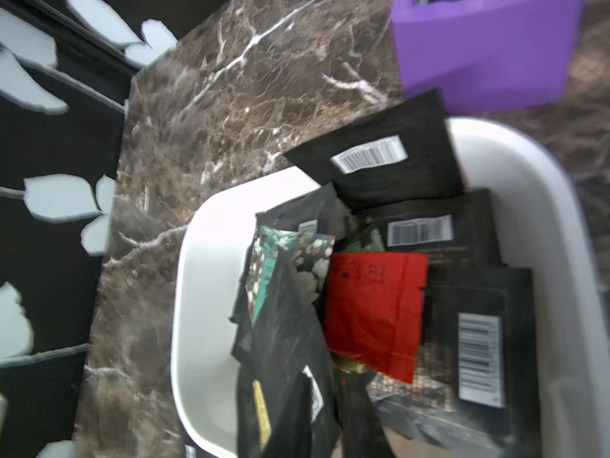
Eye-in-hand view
Of the surface at [258, 58] and the surface at [552, 127], the lower depth value goes to the surface at [552, 127].
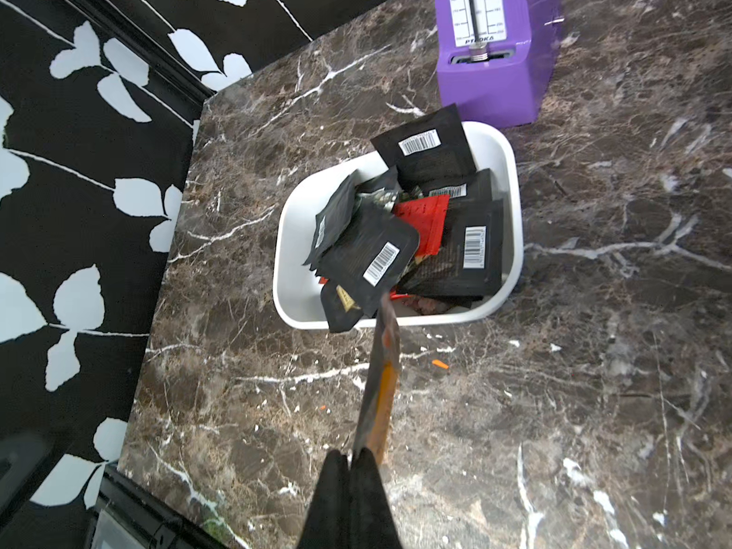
Of the surface at [153, 440] and the surface at [535, 223], the lower depth value goes to the surface at [535, 223].
